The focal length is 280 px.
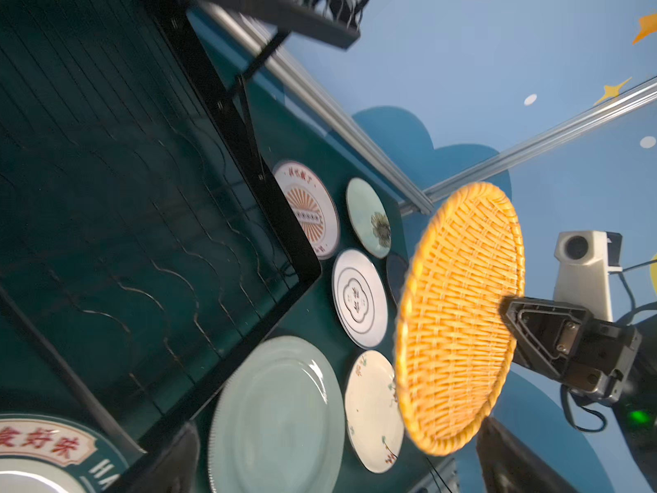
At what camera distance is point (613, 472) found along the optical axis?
0.528 metres

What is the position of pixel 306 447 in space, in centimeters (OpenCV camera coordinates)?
(-3.0, 26.3, 36.7)

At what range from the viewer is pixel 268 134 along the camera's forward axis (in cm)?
51.2

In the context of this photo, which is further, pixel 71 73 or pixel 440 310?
pixel 71 73

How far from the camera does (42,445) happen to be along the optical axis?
19.0 centimetres

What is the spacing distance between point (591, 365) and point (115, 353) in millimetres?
411

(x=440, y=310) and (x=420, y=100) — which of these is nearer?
(x=440, y=310)

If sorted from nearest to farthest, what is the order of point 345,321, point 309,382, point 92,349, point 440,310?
point 440,310 → point 92,349 → point 309,382 → point 345,321

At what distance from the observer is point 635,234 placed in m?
0.616

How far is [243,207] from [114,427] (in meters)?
0.275

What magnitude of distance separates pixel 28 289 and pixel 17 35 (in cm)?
21.4

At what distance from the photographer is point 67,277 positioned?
0.784ft

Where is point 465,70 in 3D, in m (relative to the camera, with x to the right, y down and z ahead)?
(0.279, -0.329, 0.581)

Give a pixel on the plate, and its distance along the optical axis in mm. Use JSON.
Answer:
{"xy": [457, 315], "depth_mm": 193}

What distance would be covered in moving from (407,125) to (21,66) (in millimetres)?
644

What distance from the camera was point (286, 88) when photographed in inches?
21.64

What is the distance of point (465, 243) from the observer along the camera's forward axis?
18.7cm

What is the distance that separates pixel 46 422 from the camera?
19.2cm
